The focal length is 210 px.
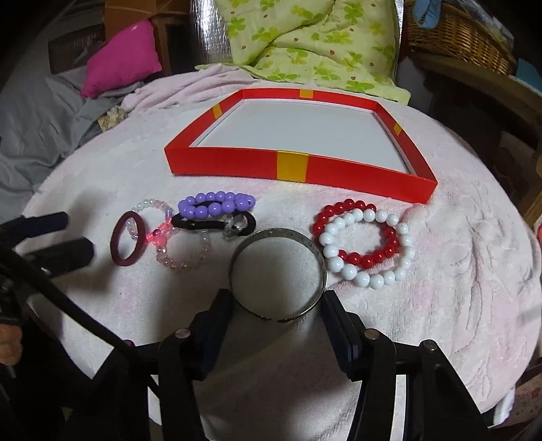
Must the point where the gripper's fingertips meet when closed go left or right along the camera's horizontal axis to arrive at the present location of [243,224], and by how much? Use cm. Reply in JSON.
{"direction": "left", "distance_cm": 2.3}

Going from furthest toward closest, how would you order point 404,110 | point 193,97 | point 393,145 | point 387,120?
point 193,97 → point 404,110 → point 387,120 → point 393,145

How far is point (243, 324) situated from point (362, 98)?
1.340 feet

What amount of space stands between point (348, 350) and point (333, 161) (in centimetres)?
13.7

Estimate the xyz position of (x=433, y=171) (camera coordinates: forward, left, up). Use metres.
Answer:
(0.217, -0.221, 0.094)

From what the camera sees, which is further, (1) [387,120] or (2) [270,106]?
(2) [270,106]

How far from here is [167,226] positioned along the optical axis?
0.154 metres

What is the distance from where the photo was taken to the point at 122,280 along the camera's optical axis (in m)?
0.131

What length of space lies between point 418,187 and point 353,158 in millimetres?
78

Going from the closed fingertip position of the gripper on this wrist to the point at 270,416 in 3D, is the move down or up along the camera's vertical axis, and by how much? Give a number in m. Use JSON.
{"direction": "down", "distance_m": 0.060}

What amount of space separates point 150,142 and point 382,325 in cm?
38.2

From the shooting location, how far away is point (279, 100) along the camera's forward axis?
13.01 inches

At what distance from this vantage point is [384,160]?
0.205 meters

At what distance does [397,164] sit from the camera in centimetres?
20.5

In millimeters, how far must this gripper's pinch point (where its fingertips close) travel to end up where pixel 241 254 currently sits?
37

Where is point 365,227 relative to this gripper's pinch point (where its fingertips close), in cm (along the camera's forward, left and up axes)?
(2.1, -6.9, 4.6)

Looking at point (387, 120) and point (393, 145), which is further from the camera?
point (387, 120)

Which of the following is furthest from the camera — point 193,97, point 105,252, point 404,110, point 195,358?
point 193,97

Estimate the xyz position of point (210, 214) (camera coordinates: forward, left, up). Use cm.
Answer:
(13.4, 4.3, 1.7)

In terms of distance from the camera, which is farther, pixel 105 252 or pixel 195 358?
pixel 105 252

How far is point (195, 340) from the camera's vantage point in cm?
7.3

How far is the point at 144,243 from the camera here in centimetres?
14.3

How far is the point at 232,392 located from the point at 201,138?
26.2 centimetres

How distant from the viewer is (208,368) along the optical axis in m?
0.069

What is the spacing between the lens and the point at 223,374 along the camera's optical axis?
97 mm

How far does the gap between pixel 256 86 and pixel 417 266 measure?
63.2 cm

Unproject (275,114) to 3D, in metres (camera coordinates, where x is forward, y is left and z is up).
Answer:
(0.280, -0.001, 0.192)
